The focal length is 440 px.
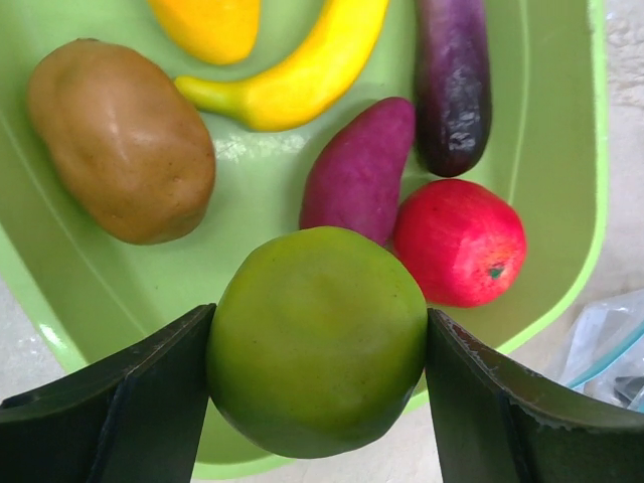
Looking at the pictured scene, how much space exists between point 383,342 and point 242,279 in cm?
4.4

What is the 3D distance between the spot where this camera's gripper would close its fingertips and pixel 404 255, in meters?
0.109

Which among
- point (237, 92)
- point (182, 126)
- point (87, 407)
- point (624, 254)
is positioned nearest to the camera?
point (87, 407)

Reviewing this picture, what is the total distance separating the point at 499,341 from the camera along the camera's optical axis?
23.9 centimetres

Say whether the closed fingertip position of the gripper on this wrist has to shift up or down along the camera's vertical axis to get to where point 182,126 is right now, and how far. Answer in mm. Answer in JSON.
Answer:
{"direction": "up", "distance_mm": 73}

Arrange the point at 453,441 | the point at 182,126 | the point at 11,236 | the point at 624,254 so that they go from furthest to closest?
1. the point at 624,254
2. the point at 182,126
3. the point at 11,236
4. the point at 453,441

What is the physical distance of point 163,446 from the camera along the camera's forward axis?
0.095 metres

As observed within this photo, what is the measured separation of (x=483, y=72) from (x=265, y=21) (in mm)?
124

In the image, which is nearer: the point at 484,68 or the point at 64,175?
the point at 64,175

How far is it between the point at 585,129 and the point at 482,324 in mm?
124

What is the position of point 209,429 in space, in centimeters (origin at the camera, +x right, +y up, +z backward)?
(-5.4, -9.1, -21.1)

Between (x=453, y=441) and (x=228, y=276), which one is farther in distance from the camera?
(x=228, y=276)

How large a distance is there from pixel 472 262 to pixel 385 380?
13.3 centimetres

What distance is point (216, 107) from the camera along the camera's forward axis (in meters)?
0.221

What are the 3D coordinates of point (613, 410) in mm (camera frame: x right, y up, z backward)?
(45, -26, -64)

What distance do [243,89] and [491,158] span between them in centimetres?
16.8

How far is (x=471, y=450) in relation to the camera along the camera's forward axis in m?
0.086

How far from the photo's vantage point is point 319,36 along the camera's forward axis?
215mm

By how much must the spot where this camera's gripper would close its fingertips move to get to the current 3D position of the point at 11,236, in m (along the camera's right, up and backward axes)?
(-0.107, 0.027, -0.005)

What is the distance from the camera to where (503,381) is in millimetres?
81

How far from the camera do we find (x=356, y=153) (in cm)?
22.6

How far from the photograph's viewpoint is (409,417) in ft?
1.080

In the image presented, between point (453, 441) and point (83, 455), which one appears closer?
point (83, 455)

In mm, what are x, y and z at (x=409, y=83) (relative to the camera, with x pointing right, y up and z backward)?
(54, 97, -265)

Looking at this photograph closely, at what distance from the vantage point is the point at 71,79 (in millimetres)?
165

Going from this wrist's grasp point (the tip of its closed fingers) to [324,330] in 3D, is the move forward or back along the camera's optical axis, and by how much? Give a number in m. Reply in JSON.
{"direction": "back", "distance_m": 0.037}
